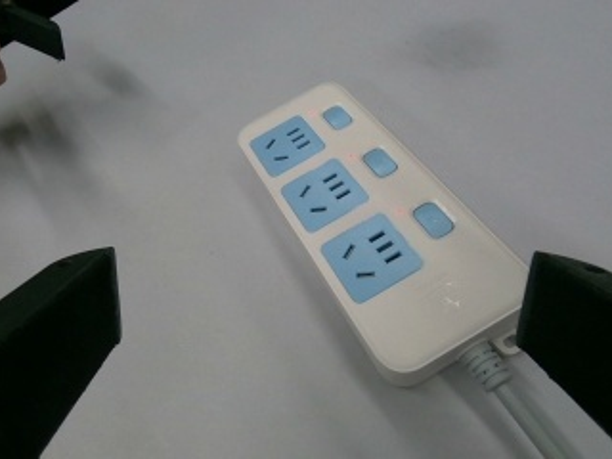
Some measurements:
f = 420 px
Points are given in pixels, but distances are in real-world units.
* **direct distance the spot at [209, 274]–the spot at [500, 178]:** 0.16 meters
* **direct distance the spot at [157, 217]–the spot at [574, 58]:** 0.27 meters
* **direct distance the spot at [190, 146]–the spot at [245, 435]:** 0.20 meters
* **farther from viewpoint the spot at [500, 178] vs the spot at [245, 435]:** the spot at [500, 178]
* **the spot at [574, 58] camera range:** 0.25 meters
* **depth reading for the spot at [209, 274]:** 0.23 meters
